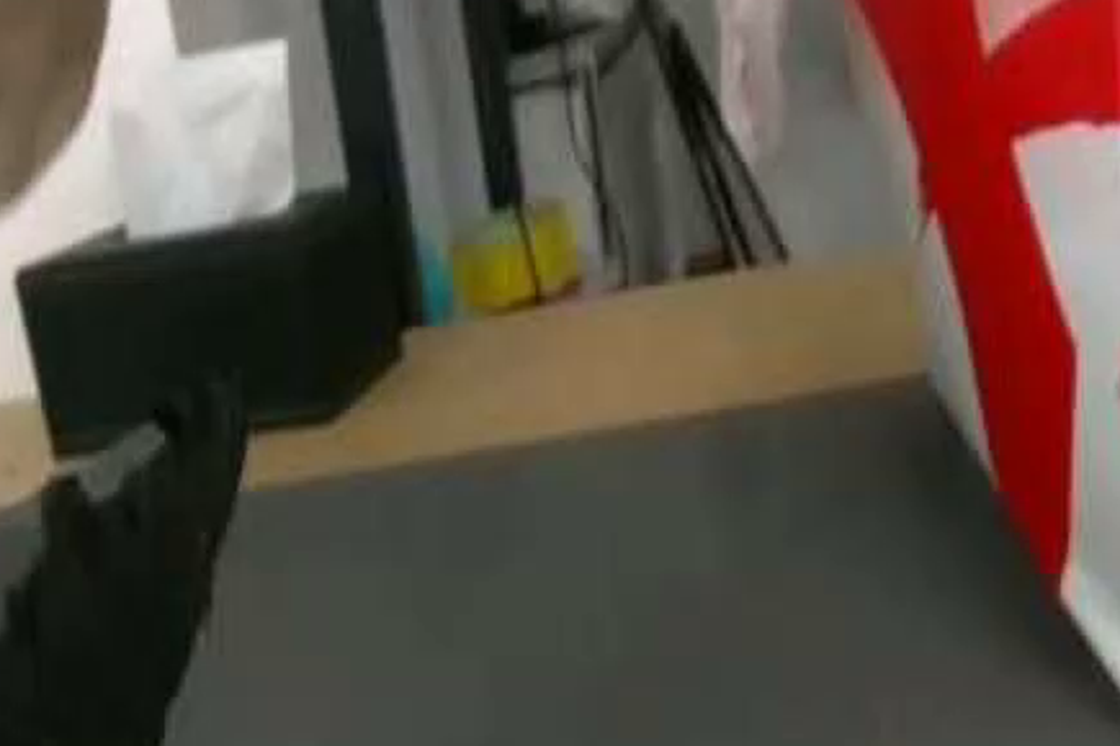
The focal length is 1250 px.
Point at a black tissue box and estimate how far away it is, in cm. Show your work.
Position in the image: (276, 304)
Edges: (33, 361), (395, 292)
Span in the image = √((395 - 33)² + (361 - 292)²) = 369 px
True span ≈ 22.8 cm
Distance = focal length × true span / span in the image = 1250 × 22.8 / 369 = 77.2 cm
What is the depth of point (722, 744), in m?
0.407
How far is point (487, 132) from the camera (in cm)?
156.0
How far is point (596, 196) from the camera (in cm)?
216.8
